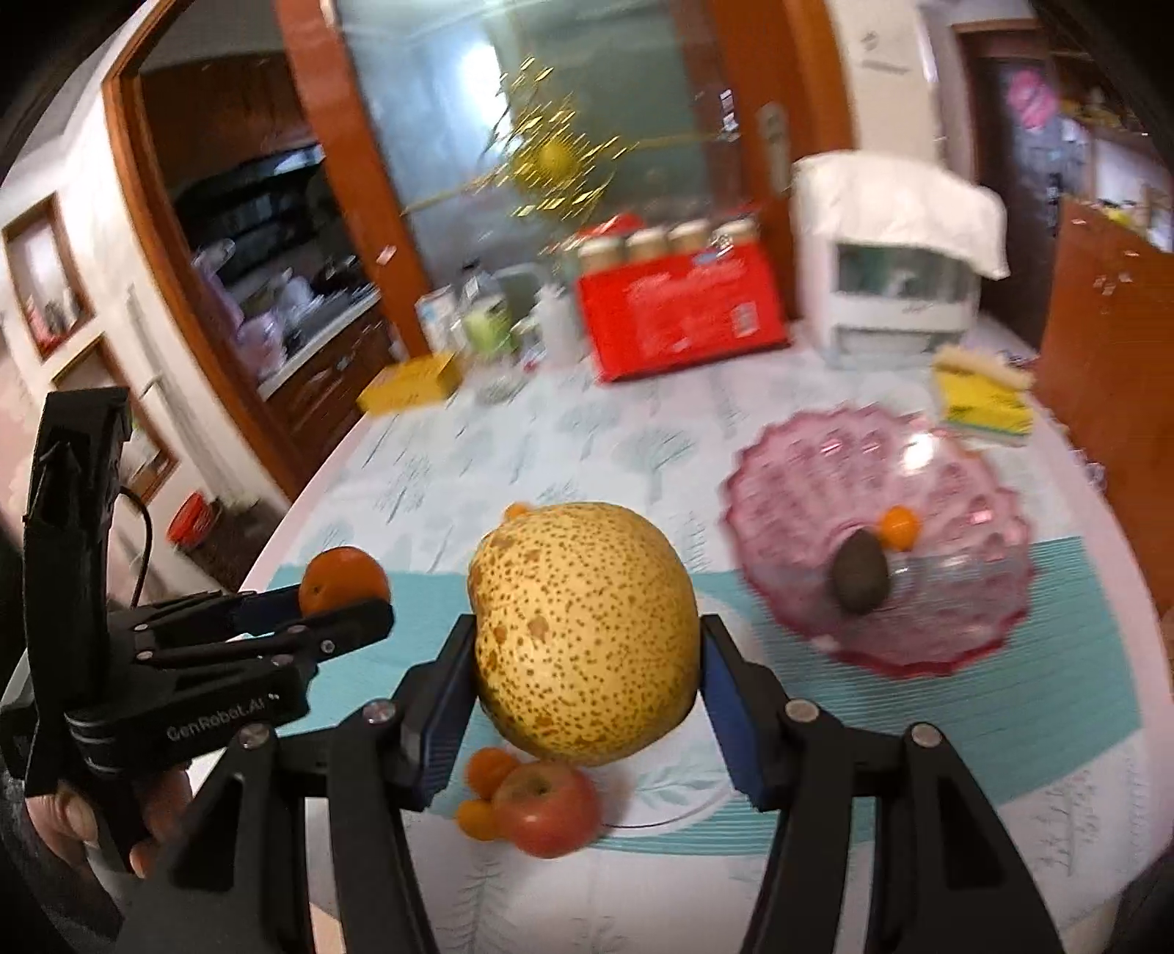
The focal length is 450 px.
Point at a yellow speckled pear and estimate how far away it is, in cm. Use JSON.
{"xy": [580, 594], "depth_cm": 9.5}
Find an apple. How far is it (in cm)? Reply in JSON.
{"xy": [544, 806], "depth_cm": 21.6}
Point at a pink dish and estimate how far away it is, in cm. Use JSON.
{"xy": [821, 475], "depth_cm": 38.1}
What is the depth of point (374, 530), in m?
0.516
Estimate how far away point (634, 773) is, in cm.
26.8
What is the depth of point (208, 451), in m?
1.152
